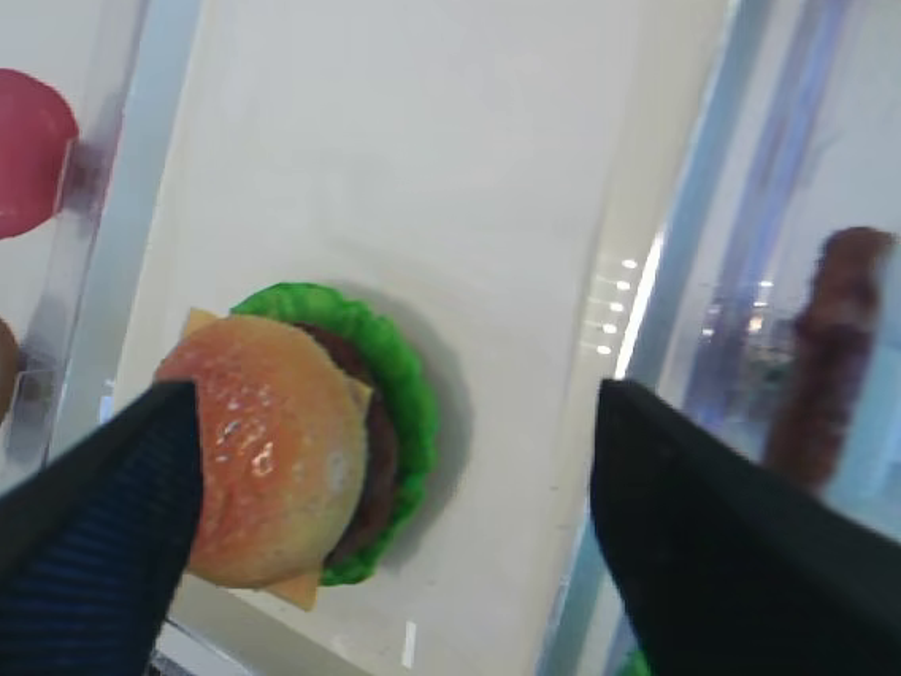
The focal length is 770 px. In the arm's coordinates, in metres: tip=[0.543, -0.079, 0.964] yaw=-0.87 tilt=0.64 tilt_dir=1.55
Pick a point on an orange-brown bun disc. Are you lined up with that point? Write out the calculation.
Orange-brown bun disc: pixel (283, 429)
Where the gripper would land if lowered straight down: (629, 354)
Offset right in the picture ≈ -0.092 m
Offset up in the picture ≈ -0.022 m
Picture right, in the arm's axes = (cos(yaw), sin(yaw)) = (cos(-0.87), sin(-0.87)) = (0.645, -0.764)
Picture up, in the arm's axes = (-sin(yaw), cos(yaw)) = (0.764, 0.645)
Move = offset right · picture right + offset up · picture up = -0.092 · (0.645, -0.764) + (-0.022) · (0.764, 0.645) = (-0.076, 0.056) m
Target = tip + move = (0.543, -0.079) + (-0.076, 0.056) = (0.467, -0.023) m
Distance to move = √((-0.076)² + 0.056²) = 0.094 m
Lined up (within 0.02 m)? 0.094 ≥ 0.02, so no
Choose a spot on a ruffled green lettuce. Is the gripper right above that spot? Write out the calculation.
Ruffled green lettuce: pixel (292, 302)
Where the gripper would land if lowered straight down: (629, 354)
Offset right in the picture ≈ -0.130 m
Offset up in the picture ≈ 0.018 m
Picture right, in the arm's axes = (cos(yaw), sin(yaw)) = (cos(-0.87), sin(-0.87)) = (0.645, -0.764)
Picture up, in the arm's axes = (-sin(yaw), cos(yaw)) = (0.764, 0.645)
Move = offset right · picture right + offset up · picture up = -0.130 · (0.645, -0.764) + 0.018 · (0.764, 0.645) = (-0.070, 0.111) m
Target = tip + move = (0.543, -0.079) + (-0.070, 0.111) = (0.473, 0.032) m
Distance to move = √((-0.070)² + 0.111²) = 0.131 m
Lined up (within 0.02 m)? 0.131 ≥ 0.02, so no
